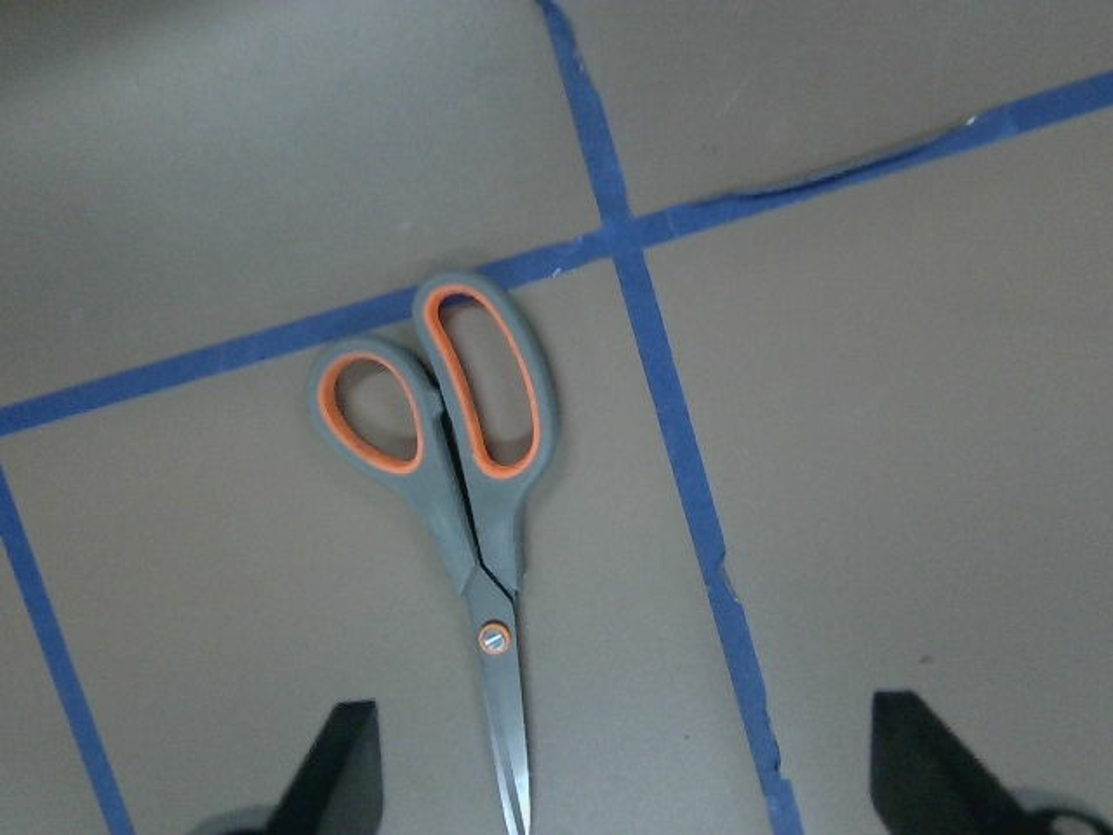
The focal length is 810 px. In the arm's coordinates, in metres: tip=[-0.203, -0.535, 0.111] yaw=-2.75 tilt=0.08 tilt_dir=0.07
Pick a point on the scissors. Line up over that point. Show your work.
Scissors: pixel (470, 494)
Spot straight below the gripper: (624, 569)
Offset right in the picture ≈ -0.049 m
Offset up in the picture ≈ 0.026 m
Picture right, in the arm's axes = (cos(yaw), sin(yaw)) = (cos(-2.75), sin(-2.75)) = (-0.924, -0.382)
Picture up, in the arm's axes = (-sin(yaw), cos(yaw)) = (0.382, -0.924)
Move = offset right × picture right + offset up × picture up = -0.049 × (-0.924, -0.382) + 0.026 × (0.382, -0.924) = (0.055, -0.005) m
Goal = tip + move = (-0.203, -0.535) + (0.055, -0.005) = (-0.148, -0.540) m
Distance to move = √(0.055² + (-0.005)²) = 0.055 m
Lined up already (within 0.02 m)? 0.055 ≥ 0.02, so no
